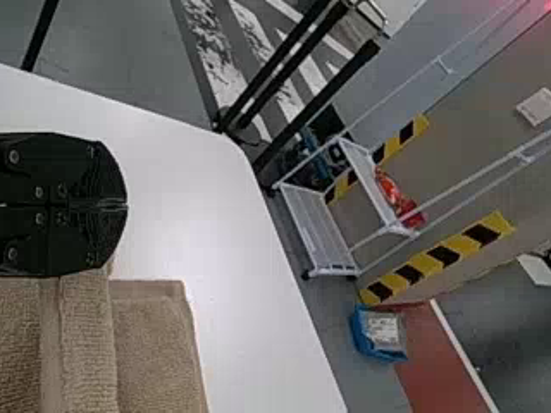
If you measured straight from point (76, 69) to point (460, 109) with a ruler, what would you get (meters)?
~1.82 meters

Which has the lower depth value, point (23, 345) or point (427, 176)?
Point (23, 345)

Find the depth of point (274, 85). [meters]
~2.09 meters

